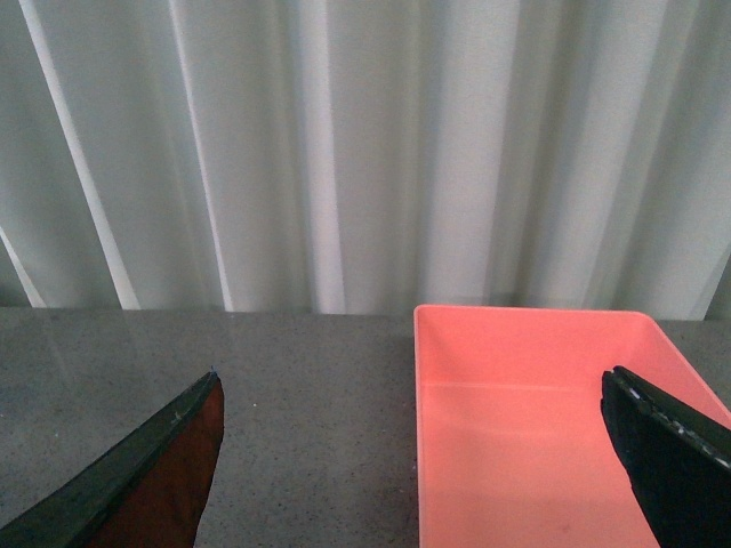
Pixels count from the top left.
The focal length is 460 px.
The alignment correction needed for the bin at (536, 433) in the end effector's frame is 6.4 in to the right and 11.6 in down.
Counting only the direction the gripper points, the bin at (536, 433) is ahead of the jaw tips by 9.5 in.
